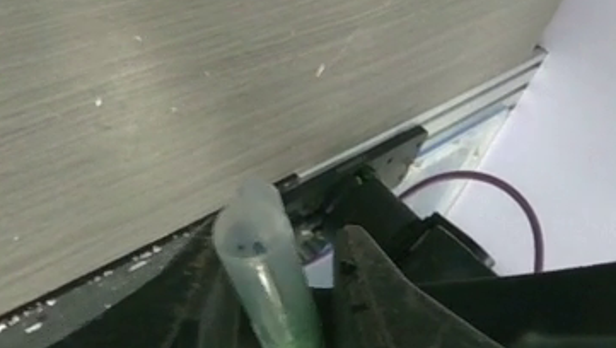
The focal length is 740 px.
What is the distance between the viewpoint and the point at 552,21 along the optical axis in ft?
2.365

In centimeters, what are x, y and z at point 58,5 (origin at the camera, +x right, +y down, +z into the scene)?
(-8.9, -6.0, 25.8)

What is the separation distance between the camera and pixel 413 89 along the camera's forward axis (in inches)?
22.12

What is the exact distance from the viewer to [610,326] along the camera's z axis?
136 mm

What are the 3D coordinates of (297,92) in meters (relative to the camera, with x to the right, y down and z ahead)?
(-0.006, -0.048, 0.433)

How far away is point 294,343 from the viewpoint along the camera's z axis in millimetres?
146

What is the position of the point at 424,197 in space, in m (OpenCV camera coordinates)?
(0.121, 0.023, 0.776)

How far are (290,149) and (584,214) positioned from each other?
16.83 inches

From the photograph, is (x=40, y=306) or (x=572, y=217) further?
(x=572, y=217)

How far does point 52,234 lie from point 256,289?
0.250m

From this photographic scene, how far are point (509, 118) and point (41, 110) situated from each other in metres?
0.602

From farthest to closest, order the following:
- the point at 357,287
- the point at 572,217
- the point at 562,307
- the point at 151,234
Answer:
1. the point at 572,217
2. the point at 151,234
3. the point at 562,307
4. the point at 357,287

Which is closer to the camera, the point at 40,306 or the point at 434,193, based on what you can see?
the point at 40,306

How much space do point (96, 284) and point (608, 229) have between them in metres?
0.554

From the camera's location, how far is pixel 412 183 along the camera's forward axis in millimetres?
707

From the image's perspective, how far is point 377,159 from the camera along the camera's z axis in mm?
584

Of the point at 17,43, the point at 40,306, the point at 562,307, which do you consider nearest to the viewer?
the point at 562,307

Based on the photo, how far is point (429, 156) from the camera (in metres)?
0.699

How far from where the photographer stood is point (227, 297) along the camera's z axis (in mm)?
132

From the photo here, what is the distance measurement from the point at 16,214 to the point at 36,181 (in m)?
0.018

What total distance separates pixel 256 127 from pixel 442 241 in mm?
169

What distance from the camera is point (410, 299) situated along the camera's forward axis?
0.320 ft

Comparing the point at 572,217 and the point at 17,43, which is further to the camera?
the point at 572,217
